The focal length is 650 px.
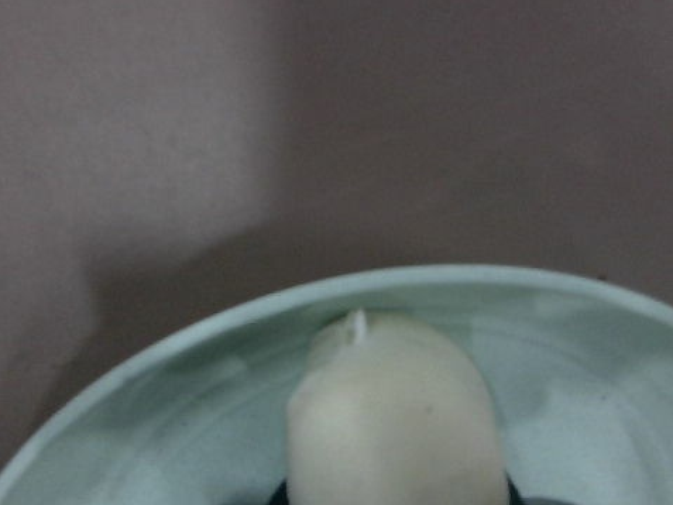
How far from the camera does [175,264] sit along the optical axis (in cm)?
13.4

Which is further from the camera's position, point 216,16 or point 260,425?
point 260,425

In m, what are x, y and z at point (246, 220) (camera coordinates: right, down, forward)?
(-0.018, -0.006, 0.132)

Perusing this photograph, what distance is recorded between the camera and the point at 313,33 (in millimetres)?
120

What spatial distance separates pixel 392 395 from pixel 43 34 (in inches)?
3.53

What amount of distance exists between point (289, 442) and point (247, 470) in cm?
3.0

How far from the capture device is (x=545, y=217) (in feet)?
0.45

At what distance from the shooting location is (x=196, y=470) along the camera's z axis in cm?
14.6

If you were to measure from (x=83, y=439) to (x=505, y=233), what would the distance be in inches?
3.88

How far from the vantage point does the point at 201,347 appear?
0.13 metres

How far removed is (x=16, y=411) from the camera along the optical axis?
0.14 meters

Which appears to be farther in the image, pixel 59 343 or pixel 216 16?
pixel 59 343

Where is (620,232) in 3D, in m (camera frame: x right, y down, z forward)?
(0.061, -0.004, 0.141)

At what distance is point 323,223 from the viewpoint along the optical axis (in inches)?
5.25

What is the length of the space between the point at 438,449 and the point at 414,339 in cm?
2.2

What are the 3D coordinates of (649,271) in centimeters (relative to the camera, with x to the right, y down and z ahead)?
(7.0, 0.4, 14.5)

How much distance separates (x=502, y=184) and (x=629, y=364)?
0.165 feet

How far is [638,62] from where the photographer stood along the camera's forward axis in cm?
12.7

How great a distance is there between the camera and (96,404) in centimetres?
13.6

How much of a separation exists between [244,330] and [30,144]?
54 millimetres
